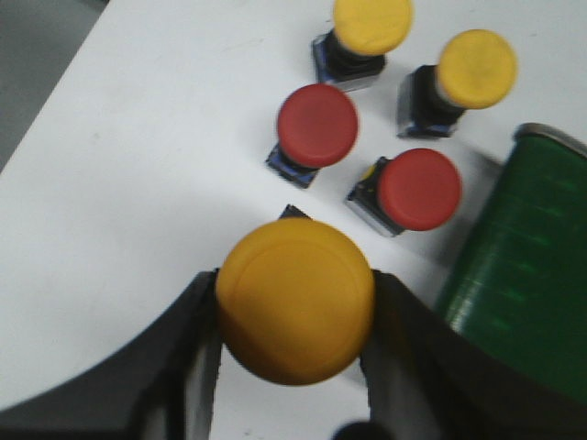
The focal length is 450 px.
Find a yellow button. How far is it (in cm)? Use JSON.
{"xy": [296, 300], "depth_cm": 11.0}
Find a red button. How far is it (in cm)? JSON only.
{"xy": [316, 119], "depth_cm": 20.3}
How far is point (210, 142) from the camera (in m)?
0.274
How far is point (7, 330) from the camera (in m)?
0.254
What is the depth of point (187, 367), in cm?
8.5
